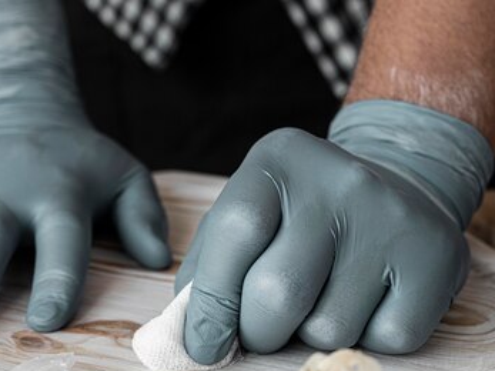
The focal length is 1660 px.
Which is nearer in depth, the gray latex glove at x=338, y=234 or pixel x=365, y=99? gray latex glove at x=338, y=234
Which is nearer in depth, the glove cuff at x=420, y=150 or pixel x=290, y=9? glove cuff at x=420, y=150
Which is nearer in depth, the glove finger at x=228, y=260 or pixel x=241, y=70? glove finger at x=228, y=260
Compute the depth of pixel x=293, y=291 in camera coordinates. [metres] 0.647
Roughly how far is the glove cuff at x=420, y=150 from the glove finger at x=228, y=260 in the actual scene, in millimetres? 124
